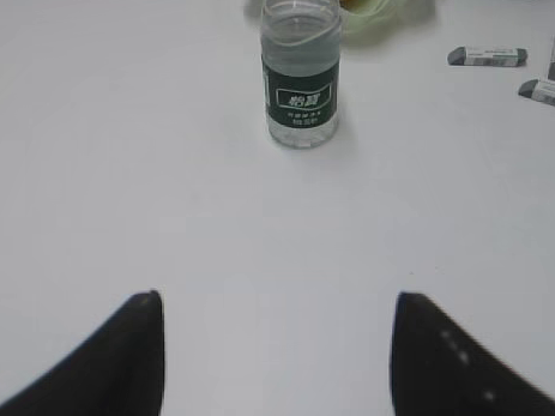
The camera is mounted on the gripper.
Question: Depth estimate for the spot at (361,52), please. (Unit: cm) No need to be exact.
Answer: 55

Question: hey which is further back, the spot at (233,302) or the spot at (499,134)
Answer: spot at (499,134)

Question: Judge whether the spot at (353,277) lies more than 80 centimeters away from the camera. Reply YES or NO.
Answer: NO

